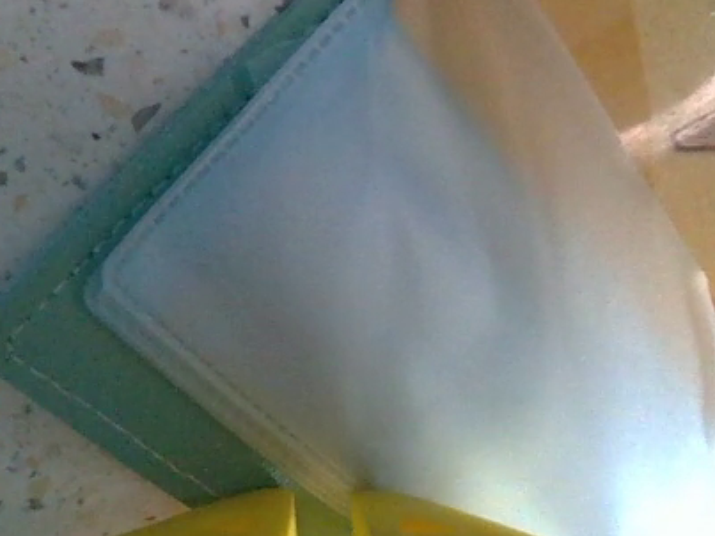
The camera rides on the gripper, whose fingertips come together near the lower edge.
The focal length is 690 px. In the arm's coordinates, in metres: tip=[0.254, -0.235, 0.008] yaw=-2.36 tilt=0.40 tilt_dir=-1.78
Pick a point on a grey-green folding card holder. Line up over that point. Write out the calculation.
Grey-green folding card holder: pixel (43, 341)
Spot straight below the gripper: (323, 519)
Offset right in the image ≈ -0.032 m
Offset up in the image ≈ 0.029 m
Image right, in the arm's axes = (cos(yaw), sin(yaw)) = (cos(-2.36), sin(-2.36)) = (-0.710, -0.704)
Image up, in the arm's axes = (-sin(yaw), cos(yaw)) = (0.704, -0.710)
Move = offset right × image right + offset up × image up = -0.032 × (-0.710, -0.704) + 0.029 × (0.704, -0.710) = (0.043, 0.002) m
Target = tip + move = (0.254, -0.235) + (0.043, 0.002) = (0.297, -0.233) m
Length of the move = √(0.043² + 0.002²) = 0.043 m
Lined up already (within 0.02 m)? 0.043 ≥ 0.02, so no
